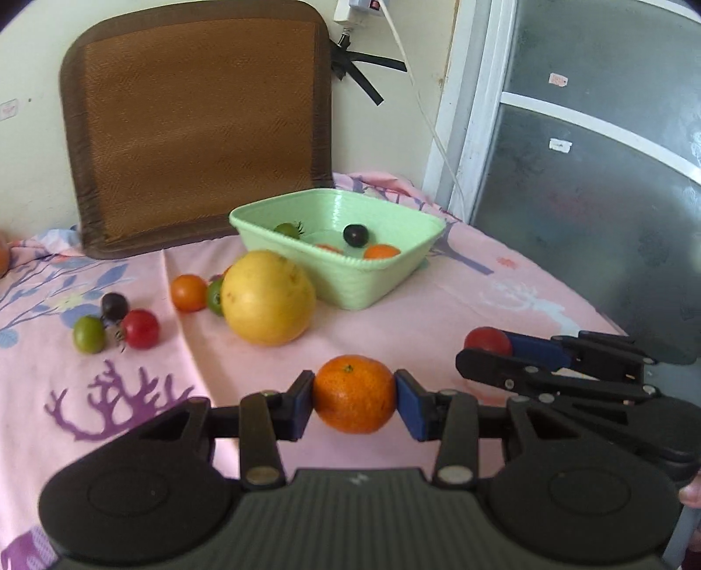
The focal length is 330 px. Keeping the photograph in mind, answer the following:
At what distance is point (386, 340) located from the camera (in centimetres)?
24.2

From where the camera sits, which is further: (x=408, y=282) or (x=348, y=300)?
(x=408, y=282)

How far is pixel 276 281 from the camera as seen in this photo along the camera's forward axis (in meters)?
0.19

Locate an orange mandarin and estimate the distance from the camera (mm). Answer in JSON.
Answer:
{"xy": [354, 393], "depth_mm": 122}

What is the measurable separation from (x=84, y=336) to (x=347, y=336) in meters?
0.20

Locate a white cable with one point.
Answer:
(419,102)

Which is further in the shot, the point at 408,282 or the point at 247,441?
the point at 408,282

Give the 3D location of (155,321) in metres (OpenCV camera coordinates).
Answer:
(-0.139, 0.013, 0.192)

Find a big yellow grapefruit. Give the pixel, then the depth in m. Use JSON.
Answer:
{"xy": [267, 298], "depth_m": 0.185}

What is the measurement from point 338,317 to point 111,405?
17.8 cm

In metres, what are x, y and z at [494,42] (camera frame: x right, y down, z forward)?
(0.253, -0.481, 0.424)

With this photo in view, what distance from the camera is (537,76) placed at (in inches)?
15.74

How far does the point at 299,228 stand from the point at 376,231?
90 mm

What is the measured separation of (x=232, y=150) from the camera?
1.289ft

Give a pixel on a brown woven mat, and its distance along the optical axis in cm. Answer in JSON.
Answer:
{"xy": [197, 119], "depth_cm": 34.2}

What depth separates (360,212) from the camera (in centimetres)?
38.7

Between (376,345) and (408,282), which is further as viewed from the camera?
(408,282)

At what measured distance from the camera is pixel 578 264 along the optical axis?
0.45m

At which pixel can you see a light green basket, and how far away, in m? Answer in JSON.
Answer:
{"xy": [373, 281], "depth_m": 0.245}

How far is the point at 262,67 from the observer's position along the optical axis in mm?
347

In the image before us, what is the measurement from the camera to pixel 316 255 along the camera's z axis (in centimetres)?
23.0

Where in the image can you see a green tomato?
(287, 229)

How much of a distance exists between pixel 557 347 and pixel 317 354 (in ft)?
0.51
